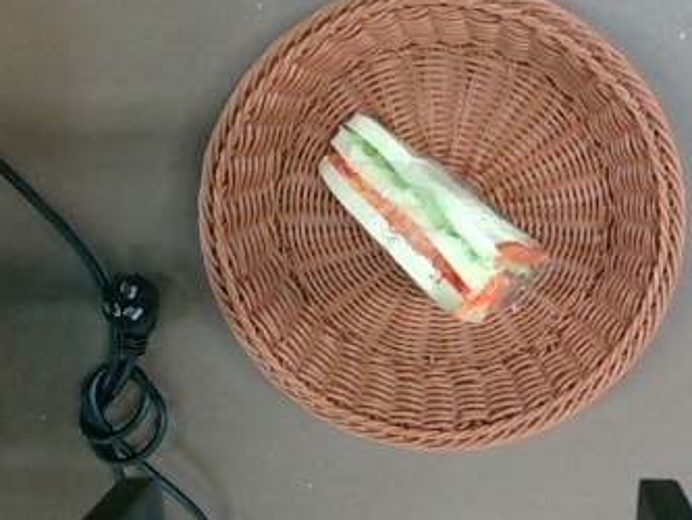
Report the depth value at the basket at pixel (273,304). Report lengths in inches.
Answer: 21.2
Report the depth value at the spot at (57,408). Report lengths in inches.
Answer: 24.5
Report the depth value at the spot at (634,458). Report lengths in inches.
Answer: 22.4
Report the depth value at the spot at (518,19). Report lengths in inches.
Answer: 17.3
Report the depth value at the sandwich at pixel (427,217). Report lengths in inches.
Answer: 17.2
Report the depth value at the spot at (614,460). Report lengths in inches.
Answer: 22.5
